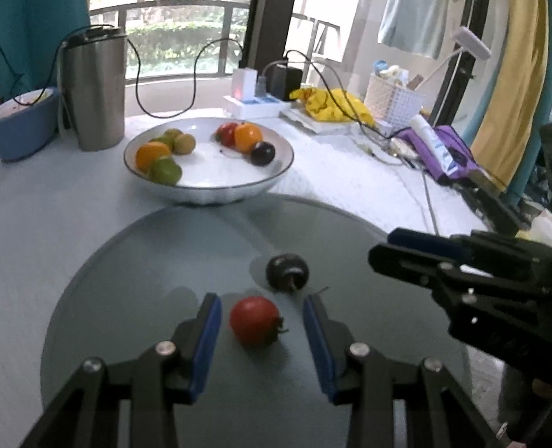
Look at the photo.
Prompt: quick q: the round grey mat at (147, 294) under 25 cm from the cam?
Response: Yes

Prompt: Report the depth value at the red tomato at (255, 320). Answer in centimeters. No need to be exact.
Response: 12 cm

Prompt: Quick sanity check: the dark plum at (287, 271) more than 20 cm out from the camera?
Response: No

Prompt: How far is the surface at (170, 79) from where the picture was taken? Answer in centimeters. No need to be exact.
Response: 153 cm

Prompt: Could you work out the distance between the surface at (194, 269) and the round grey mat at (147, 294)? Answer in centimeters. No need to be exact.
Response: 4 cm

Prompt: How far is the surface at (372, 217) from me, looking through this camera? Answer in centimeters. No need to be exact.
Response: 26 cm

